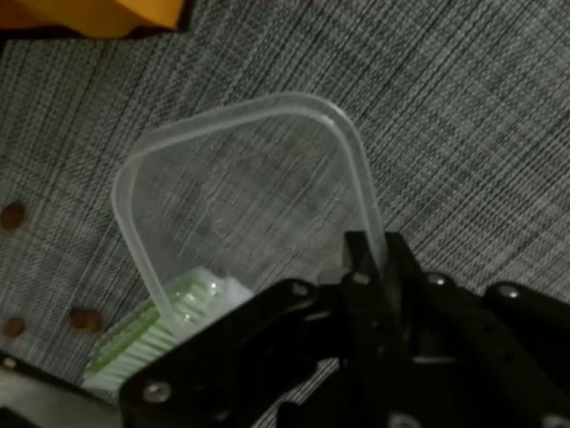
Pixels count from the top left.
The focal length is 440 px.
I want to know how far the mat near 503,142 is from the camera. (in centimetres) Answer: 20.4 cm.
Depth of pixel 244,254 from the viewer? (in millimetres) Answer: 240 mm.
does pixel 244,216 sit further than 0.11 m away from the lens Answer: Yes.
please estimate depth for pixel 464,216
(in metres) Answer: 0.222 m.
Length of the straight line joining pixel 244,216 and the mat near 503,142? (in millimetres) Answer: 131 mm.
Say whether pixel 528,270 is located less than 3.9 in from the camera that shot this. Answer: No.
